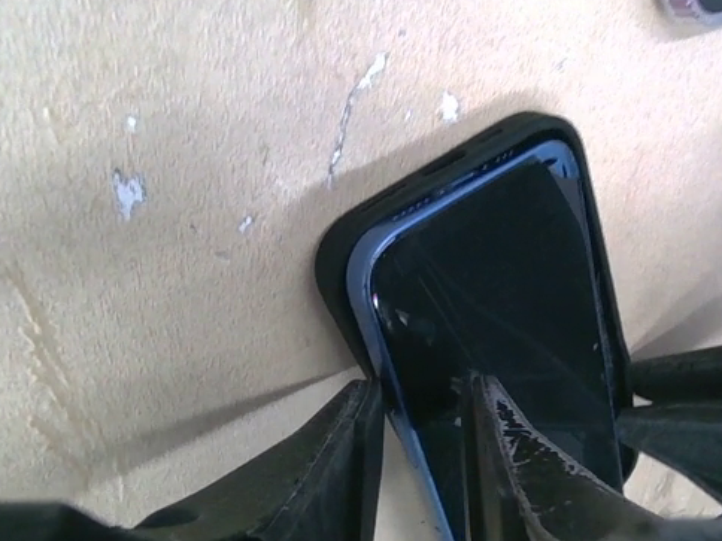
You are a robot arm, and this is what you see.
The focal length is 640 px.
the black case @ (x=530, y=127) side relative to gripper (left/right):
right
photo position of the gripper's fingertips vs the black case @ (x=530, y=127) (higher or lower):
lower
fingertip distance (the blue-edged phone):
3.0 cm
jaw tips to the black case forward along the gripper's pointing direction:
5.0 cm
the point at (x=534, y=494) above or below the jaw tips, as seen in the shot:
below
